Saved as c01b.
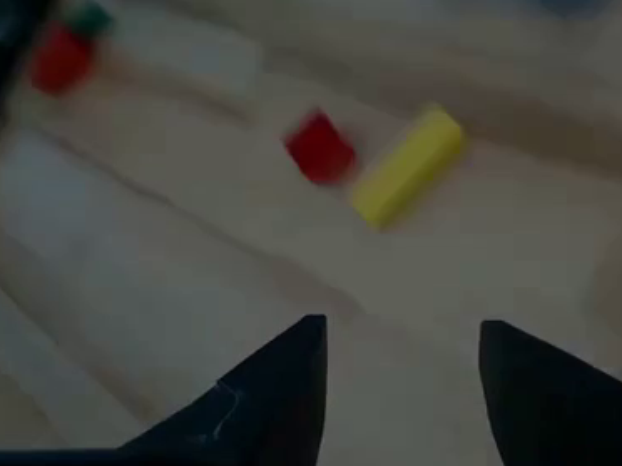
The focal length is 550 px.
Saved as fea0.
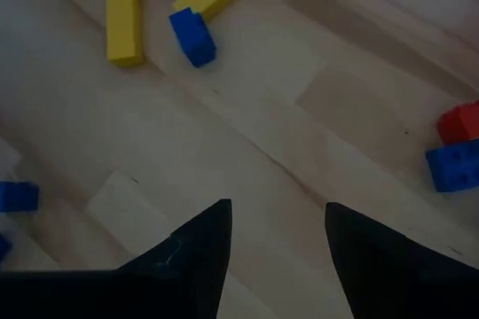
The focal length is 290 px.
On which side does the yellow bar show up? Left.
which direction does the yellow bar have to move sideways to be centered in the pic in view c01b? Left.
